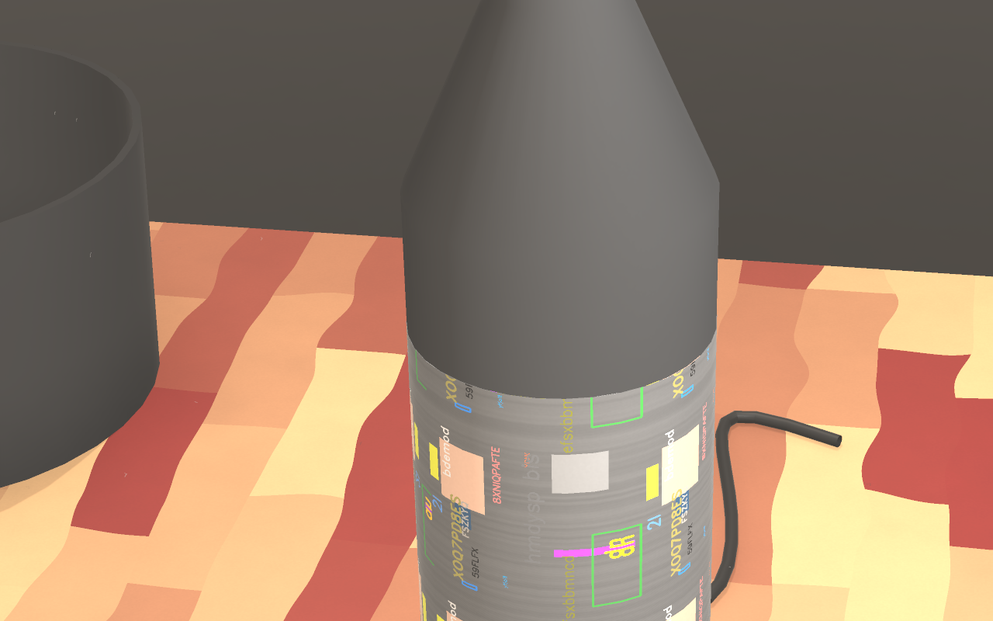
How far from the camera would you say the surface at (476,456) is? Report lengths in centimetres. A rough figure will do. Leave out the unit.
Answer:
59
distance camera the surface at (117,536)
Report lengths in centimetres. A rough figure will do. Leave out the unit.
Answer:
79
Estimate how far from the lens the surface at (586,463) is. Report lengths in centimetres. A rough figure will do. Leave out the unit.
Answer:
58
